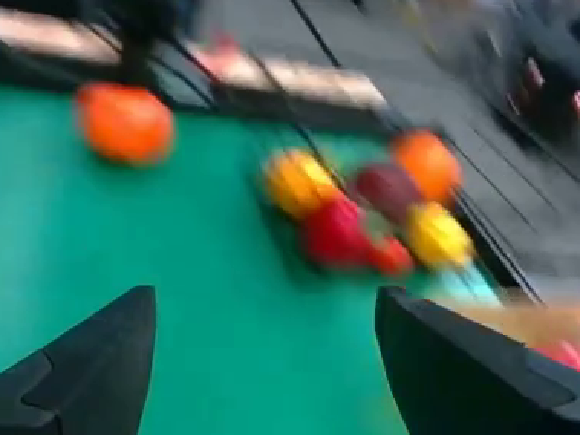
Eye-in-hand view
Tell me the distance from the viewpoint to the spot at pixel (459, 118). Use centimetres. 319.7 cm
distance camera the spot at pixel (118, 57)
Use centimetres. 51.6 cm
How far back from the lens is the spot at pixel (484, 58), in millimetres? 3798 mm
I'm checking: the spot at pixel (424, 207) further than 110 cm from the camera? no
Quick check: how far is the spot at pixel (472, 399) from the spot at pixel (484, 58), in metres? 4.131 m
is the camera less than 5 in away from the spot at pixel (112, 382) yes
